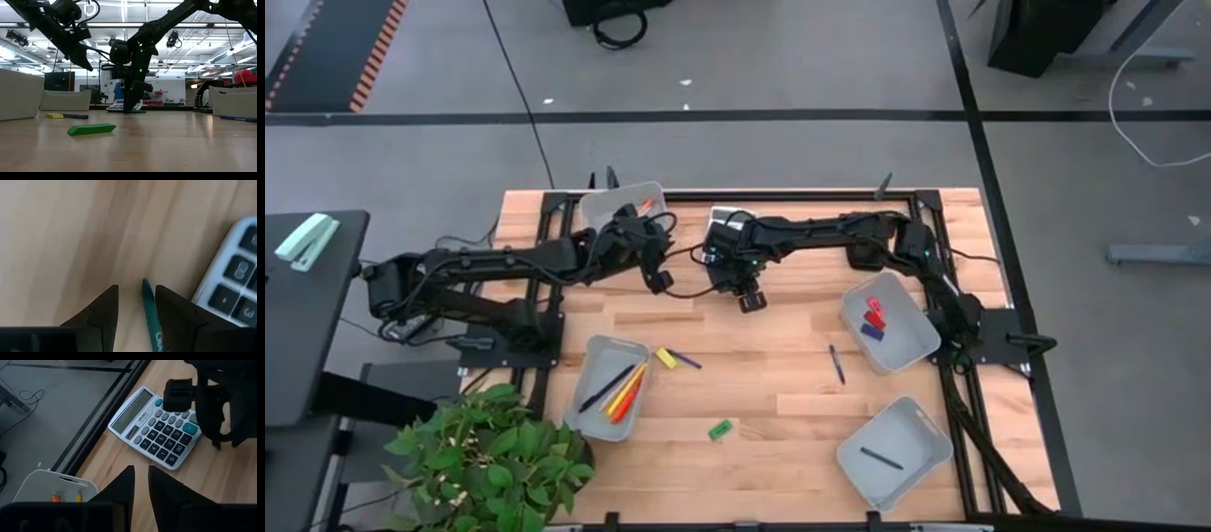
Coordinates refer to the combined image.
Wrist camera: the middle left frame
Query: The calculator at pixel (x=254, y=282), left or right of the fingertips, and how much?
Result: 7.4cm to the right
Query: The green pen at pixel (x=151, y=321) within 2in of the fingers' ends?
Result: Yes
